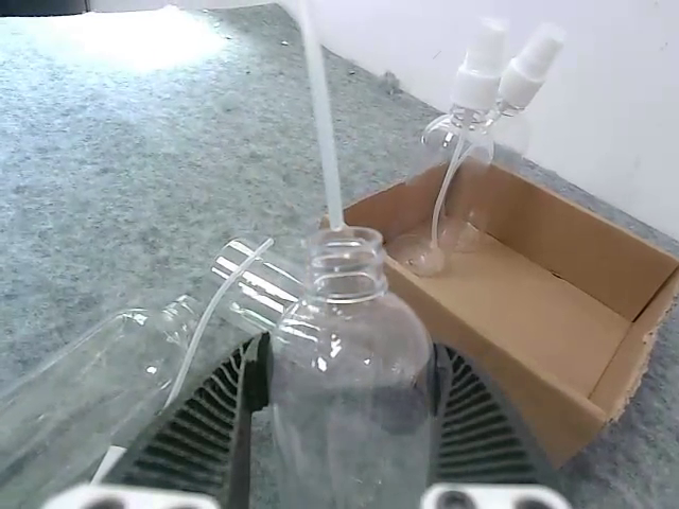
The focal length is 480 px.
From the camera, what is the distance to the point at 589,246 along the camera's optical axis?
0.31 metres

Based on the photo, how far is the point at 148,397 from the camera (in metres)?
0.21

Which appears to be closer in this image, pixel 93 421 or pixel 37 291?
pixel 93 421

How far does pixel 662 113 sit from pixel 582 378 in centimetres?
24.8

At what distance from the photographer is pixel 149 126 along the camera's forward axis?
379mm

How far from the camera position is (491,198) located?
0.34 meters

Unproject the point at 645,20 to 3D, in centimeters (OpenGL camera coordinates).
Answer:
(22.9, 18.2, -36.8)

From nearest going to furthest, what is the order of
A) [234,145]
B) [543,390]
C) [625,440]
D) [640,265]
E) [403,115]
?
[543,390] → [625,440] → [640,265] → [234,145] → [403,115]

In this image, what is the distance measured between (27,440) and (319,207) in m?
0.22

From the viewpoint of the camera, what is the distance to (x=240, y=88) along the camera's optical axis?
0.46 metres

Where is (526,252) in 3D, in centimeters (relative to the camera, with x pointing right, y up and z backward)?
(12.6, 0.2, -34.1)

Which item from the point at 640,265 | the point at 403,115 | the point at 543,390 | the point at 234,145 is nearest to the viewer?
the point at 543,390

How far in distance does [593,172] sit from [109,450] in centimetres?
43.0

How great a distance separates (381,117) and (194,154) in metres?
0.20

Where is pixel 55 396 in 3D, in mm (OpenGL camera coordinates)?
(-125, -60, -205)

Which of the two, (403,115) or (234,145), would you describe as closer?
(234,145)

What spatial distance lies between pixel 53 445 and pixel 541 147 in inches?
17.62

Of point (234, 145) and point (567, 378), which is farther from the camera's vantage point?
point (234, 145)

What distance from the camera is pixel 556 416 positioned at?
0.20m

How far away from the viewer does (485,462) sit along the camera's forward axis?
86 mm

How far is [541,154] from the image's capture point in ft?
1.53

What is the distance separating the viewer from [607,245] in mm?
303

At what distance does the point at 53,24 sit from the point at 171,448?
0.56 metres
